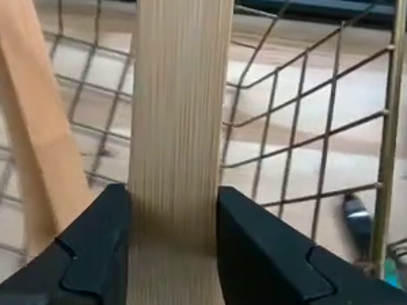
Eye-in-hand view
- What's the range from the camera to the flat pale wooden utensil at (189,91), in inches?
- 3.8 in
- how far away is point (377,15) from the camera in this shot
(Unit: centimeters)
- 33.8 cm
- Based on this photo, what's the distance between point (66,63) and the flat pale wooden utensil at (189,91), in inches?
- 8.5 in
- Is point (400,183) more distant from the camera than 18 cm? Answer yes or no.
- yes
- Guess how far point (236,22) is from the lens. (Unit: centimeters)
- 32.4 cm
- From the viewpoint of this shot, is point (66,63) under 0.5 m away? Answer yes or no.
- yes
